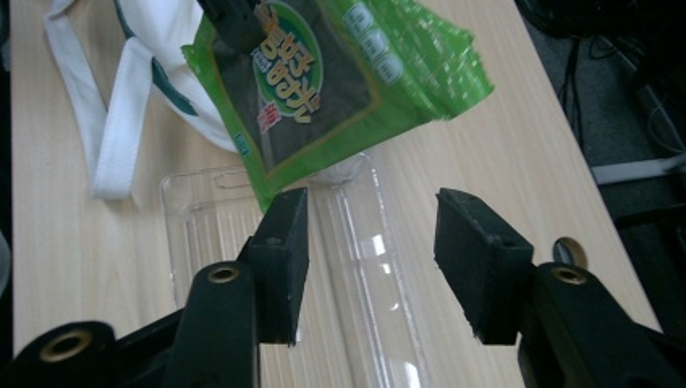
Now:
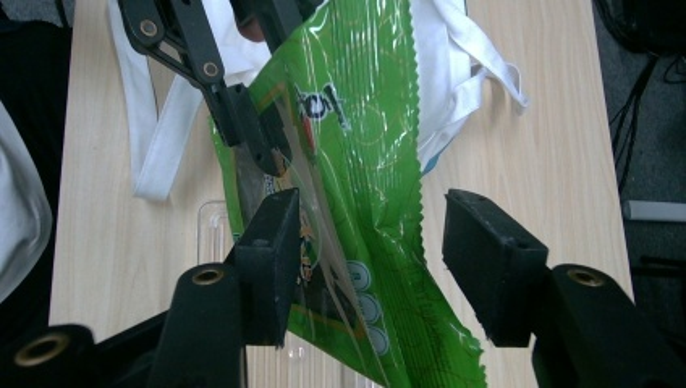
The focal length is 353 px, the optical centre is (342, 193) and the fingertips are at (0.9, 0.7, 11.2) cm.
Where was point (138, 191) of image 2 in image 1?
[97, 189]
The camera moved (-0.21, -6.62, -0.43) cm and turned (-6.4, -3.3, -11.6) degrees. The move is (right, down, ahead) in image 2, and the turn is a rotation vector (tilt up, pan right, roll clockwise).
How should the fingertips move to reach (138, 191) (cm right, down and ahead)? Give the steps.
Same point in image 1: (97, 189)
Lens distortion: small
With the camera's turn undone = (97, 189) rotated by (6.4, 3.3, 11.6) degrees = (132, 104)
Shift in y = 104 - 191 = -87 px
Pixels from centre = 104 - 193 = -89 px
Depth = (focal length * move down - pixels from centre * move ahead) / shift = (353 * (-6.62) - (-89) * (-0.43)) / (-87) = (-2336.86 - 38.27) / (-87) = -2375.13 / (-87) = 27.3 cm
Right of the camera: about -15.9 cm
Down from the camera: about -0.2 cm
From the fingertips = (right, down, depth) - fingertips = (-15.9, -0.2, 27.3) - (0.9, 0.7, 11.2) = (-16.8, -0.9, 16.1) cm
Is that point where the fingertips would close? no
